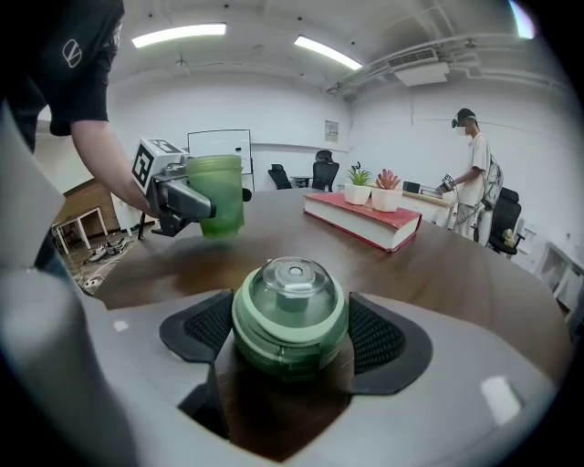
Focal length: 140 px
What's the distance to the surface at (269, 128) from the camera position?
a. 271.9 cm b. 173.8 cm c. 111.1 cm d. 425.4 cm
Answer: a.
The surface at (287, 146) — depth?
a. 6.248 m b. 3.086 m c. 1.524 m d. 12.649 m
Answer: b.
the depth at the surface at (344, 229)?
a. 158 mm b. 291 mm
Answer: b.
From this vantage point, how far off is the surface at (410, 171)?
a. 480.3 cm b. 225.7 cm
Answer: b.
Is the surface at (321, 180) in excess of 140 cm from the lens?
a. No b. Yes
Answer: b.
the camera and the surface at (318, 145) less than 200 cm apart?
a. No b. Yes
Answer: a.
